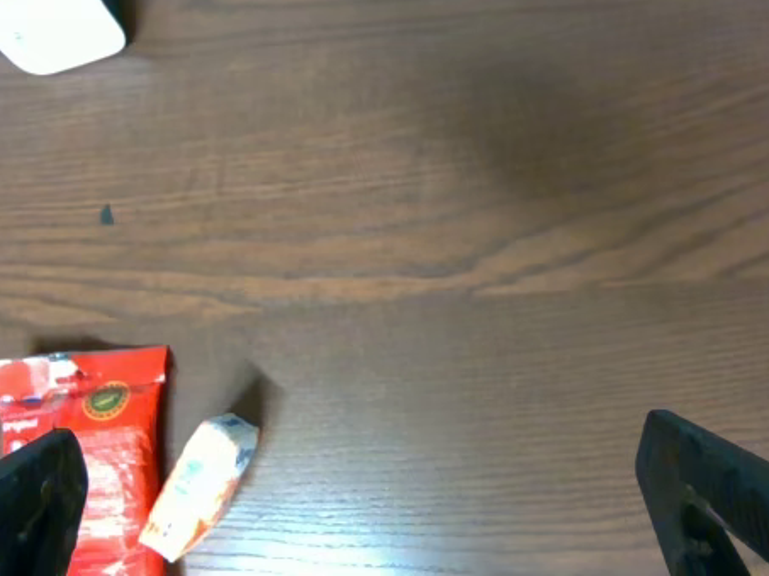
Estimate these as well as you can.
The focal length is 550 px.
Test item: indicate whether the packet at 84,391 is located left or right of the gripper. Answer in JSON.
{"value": "left"}
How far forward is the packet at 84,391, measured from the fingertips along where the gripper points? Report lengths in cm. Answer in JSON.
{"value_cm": 21.0}
